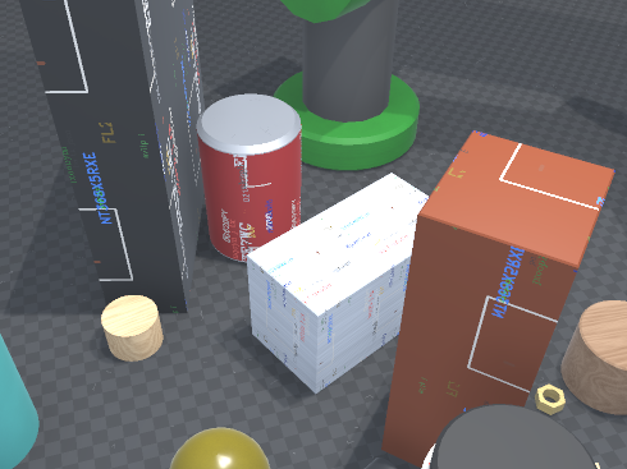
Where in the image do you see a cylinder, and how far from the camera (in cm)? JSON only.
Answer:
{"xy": [132, 327], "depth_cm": 46.4}

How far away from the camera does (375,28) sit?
1.907 ft

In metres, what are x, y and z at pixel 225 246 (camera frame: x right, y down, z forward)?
(-0.068, 0.009, 0.540)

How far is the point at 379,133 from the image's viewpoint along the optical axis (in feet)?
2.040

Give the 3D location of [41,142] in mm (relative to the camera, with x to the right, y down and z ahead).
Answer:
(-258, -87, 667)

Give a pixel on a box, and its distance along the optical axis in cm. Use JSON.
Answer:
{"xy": [486, 283], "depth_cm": 30.6}

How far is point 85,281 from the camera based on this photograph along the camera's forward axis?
53.2 centimetres

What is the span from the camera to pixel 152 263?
474mm

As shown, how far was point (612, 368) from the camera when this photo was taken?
425mm

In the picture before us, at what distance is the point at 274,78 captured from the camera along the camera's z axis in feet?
2.489

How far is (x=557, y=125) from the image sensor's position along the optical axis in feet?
2.287

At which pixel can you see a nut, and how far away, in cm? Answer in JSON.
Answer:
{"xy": [552, 394], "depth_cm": 45.7}

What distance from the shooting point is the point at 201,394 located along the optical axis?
0.457 meters
